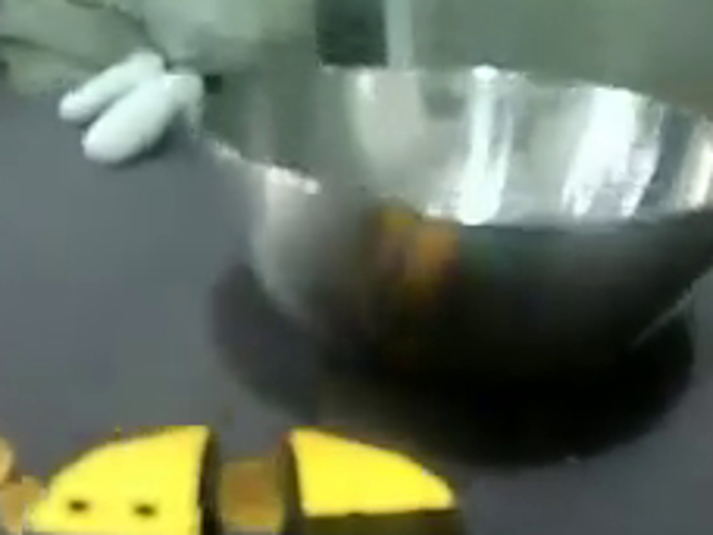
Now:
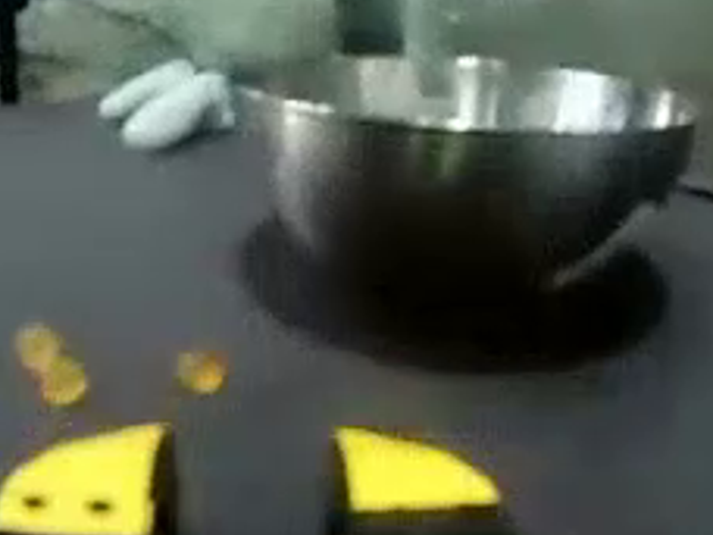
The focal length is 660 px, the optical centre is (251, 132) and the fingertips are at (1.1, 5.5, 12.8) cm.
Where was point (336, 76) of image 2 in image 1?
[319, 105]
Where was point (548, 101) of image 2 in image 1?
[570, 126]
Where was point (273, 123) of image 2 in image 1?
[251, 191]
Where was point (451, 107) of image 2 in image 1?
[458, 138]
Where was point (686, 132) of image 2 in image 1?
out of view
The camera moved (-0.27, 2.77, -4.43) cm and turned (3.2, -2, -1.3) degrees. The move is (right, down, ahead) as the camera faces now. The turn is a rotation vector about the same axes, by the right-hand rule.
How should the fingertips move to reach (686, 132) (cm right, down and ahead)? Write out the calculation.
Match in image 1: out of view, so can't triangulate
Estimated depth ~ 19.0 cm
Right of the camera ~ 14.8 cm
Down from the camera ~ 0.0 cm
From the fingertips = (right, down, depth) - fingertips = (14.8, 0.0, 19.0) - (1.1, 5.5, 12.8) = (13.7, -5.5, 6.2) cm
Between the fingers? no
